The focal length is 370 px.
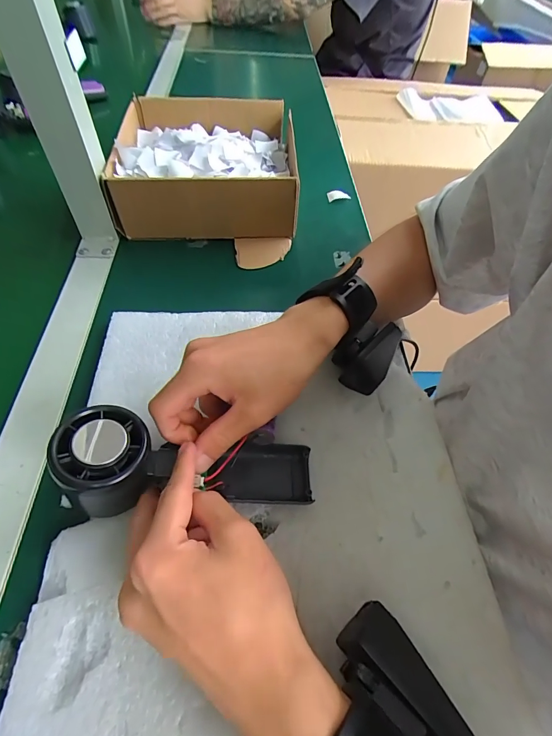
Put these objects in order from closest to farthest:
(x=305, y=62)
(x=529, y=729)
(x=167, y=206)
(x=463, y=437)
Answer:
(x=529, y=729) → (x=463, y=437) → (x=167, y=206) → (x=305, y=62)

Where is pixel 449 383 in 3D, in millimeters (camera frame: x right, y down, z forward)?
(162, 14, 346)

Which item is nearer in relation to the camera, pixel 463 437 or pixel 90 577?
pixel 90 577

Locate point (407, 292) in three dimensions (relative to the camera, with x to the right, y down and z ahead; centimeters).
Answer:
(12.2, -7.0, 34.6)

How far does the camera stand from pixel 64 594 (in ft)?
0.727

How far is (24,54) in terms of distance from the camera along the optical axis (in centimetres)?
28.9

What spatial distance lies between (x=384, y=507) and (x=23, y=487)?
0.847 ft

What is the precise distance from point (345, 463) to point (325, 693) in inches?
5.65

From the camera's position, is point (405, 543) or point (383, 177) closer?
point (405, 543)

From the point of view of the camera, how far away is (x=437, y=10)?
44.15 inches

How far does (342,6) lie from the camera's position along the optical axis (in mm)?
955

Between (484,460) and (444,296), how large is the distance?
0.161 m

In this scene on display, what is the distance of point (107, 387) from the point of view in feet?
0.996

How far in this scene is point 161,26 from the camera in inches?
36.75

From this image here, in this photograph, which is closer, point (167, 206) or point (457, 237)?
point (457, 237)

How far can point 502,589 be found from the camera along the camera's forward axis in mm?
244

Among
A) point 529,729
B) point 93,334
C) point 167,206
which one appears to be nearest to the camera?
point 529,729

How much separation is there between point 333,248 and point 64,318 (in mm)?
297

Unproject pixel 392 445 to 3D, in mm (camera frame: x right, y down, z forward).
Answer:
(90, 60, 288)

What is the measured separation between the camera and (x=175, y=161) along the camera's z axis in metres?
0.392

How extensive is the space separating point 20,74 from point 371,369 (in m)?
0.369

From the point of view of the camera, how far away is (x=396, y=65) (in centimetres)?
115.5

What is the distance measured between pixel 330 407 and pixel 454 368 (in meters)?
0.133
